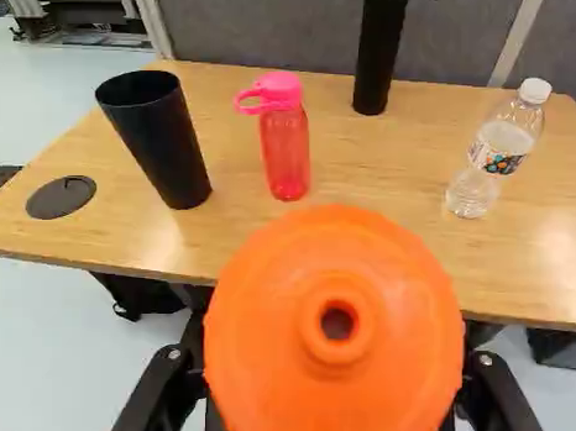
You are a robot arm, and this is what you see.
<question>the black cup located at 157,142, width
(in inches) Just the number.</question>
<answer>3.1</answer>
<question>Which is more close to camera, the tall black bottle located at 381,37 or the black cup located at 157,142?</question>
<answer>black cup</answer>
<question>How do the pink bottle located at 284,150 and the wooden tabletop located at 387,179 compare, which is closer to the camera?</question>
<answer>pink bottle</answer>
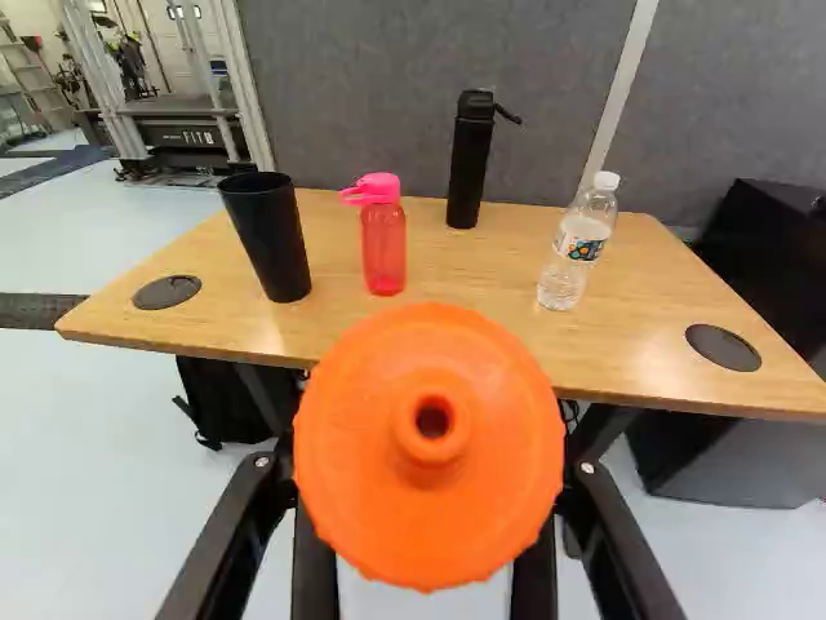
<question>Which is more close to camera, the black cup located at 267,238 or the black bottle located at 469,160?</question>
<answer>black cup</answer>
